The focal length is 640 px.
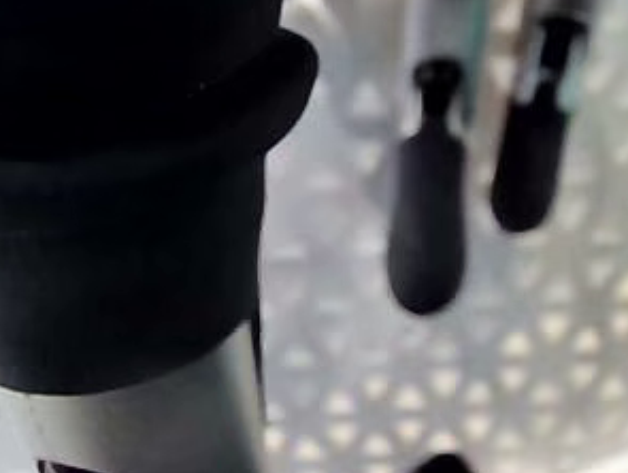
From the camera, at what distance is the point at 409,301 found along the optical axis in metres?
0.147

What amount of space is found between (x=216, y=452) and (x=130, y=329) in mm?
29

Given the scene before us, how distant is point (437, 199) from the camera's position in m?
0.119

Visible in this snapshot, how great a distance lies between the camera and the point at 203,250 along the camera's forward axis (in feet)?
0.220

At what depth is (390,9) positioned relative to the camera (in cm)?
13.0

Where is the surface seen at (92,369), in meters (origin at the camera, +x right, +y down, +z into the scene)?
(-0.022, 0.013, 0.073)

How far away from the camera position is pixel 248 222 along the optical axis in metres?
0.071

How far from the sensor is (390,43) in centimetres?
12.8

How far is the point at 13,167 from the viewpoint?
56 millimetres

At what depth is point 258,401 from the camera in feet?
0.318

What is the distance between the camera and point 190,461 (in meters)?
0.089

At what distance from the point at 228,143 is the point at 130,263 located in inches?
0.58

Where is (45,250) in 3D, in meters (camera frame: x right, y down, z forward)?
(-0.023, 0.001, 0.063)

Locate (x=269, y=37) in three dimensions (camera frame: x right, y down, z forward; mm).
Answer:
(-4, -19, 62)
